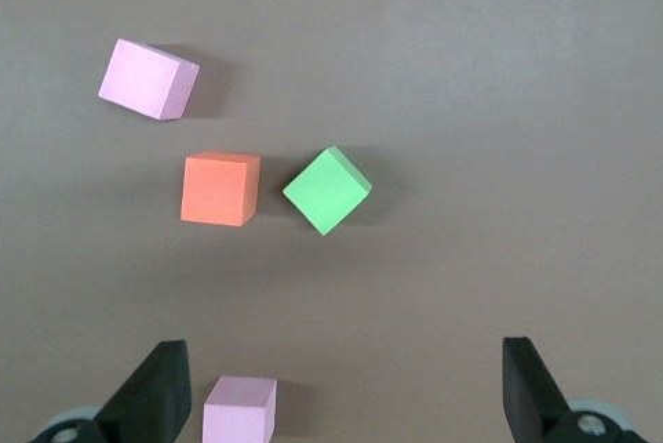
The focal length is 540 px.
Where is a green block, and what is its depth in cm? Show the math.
Location: (327, 192)
Opposite edges: (307, 167), (349, 212)
Apparent size = sqrt((349 - 307)**2 + (212 - 167)**2) = 62 px
Actual size ~ 5.9 cm
Depth = focal length * actual size / apparent size = 540 * 5.9 / 62 = 51.4 cm
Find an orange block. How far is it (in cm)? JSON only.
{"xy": [222, 189], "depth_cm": 51.1}
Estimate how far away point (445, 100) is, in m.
0.561
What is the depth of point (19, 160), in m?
0.571
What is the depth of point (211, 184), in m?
0.511
